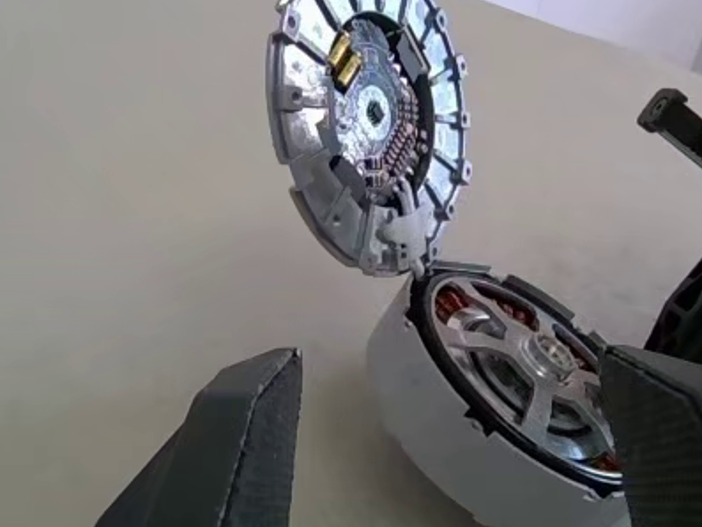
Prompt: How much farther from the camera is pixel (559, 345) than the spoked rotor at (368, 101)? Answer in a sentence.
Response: Pixel (559, 345) is farther by 3.3 centimeters.

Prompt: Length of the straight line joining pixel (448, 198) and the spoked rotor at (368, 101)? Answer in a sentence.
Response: It's about 4.5 centimeters.

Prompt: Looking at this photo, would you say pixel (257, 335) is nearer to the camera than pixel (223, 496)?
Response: no

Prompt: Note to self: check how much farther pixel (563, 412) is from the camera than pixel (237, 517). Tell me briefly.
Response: Around 12.7 centimeters deeper.

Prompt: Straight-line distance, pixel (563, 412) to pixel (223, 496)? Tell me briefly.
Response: About 14.8 centimeters.

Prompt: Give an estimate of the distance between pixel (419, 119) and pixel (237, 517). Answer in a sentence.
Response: My estimate is 15.0 centimeters.

